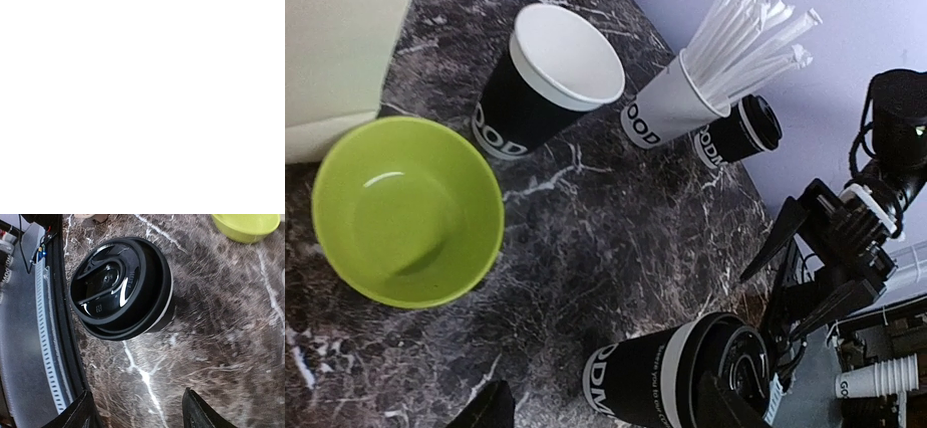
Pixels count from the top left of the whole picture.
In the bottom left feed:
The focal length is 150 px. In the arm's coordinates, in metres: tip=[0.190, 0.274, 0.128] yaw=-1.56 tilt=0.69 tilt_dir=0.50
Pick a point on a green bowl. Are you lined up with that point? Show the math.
Green bowl: at (245, 225)
Spot straight below the gripper: (170, 370)
Offset right in the picture: about 0.143 m
Offset up in the picture: about 0.213 m
Picture right, in the arm's axes = (cos(yaw), sin(yaw)) = (cos(-1.56), sin(-1.56)) = (0.011, -1.000)
Picture up, in the arm's axes = (-sin(yaw), cos(yaw)) = (1.000, 0.011)
Move = offset right * picture right + offset up * picture up = 0.143 * (0.011, -1.000) + 0.213 * (1.000, 0.011) = (0.215, -0.141) m
New position = tip + move = (0.190, 0.274) + (0.215, -0.141) = (0.405, 0.133) m
Length of the move = sqrt(0.215^2 + (-0.141)^2) = 0.257 m
Lined up (within 0.02 m)? 0.257 >= 0.02, so no
